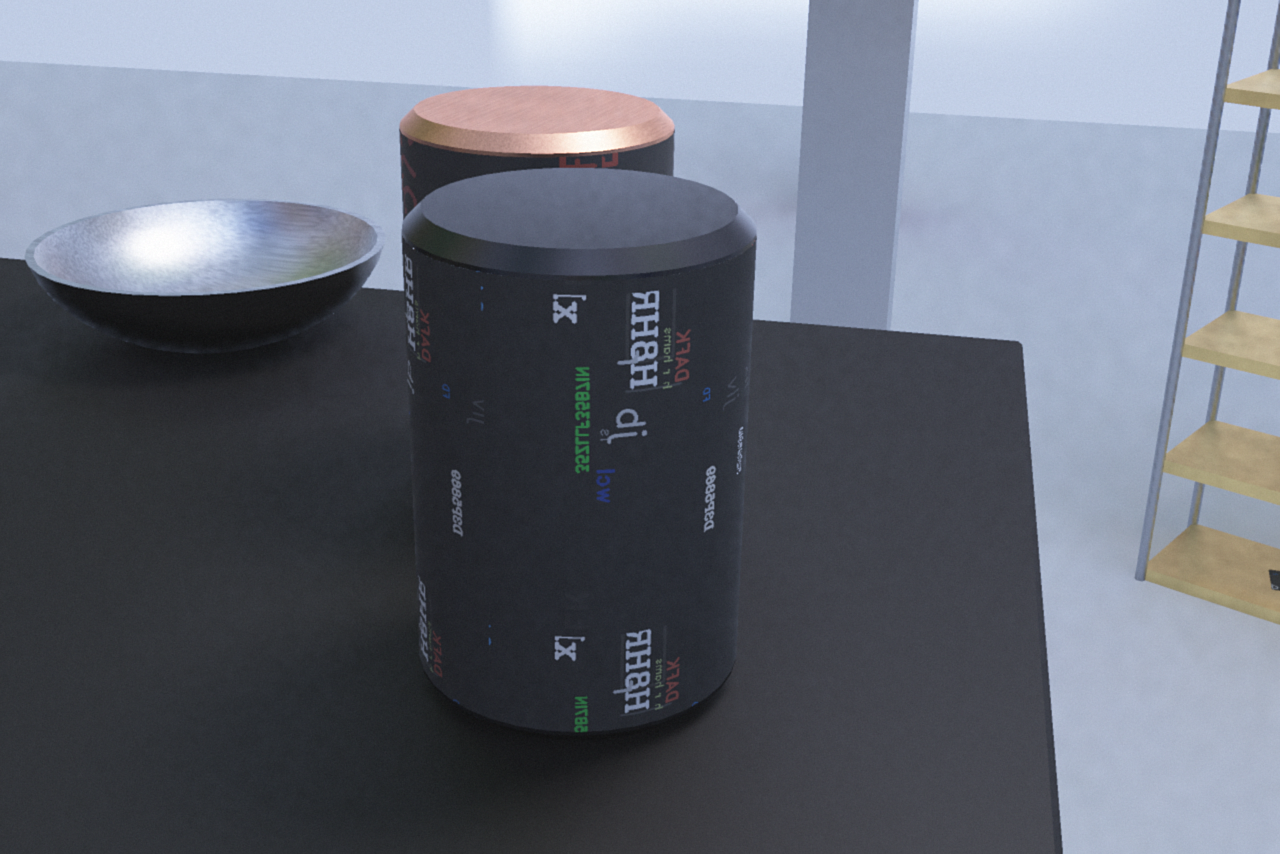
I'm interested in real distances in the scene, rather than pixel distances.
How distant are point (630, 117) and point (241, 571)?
0.156 m

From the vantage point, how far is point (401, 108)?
4568 millimetres

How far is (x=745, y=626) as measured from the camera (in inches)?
14.88

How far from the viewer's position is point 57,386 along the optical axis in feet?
1.696

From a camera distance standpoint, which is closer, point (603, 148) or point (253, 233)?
point (603, 148)

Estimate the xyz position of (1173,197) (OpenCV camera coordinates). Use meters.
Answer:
(1.300, -0.559, 3.734)

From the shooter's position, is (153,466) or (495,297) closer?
(495,297)

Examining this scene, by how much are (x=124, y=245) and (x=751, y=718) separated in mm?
368

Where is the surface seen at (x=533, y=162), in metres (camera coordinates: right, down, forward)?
(-0.026, -0.066, 0.381)

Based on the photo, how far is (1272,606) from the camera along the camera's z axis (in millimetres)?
1828

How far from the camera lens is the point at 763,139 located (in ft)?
13.977

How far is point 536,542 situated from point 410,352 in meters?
0.048

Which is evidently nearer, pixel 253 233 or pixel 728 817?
pixel 728 817

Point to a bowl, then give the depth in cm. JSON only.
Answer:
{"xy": [207, 263], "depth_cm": 61.0}

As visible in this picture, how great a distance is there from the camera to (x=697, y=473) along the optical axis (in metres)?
0.313

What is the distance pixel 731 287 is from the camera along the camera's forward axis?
0.305 m

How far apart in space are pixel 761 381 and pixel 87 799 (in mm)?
287

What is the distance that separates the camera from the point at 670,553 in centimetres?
31.6
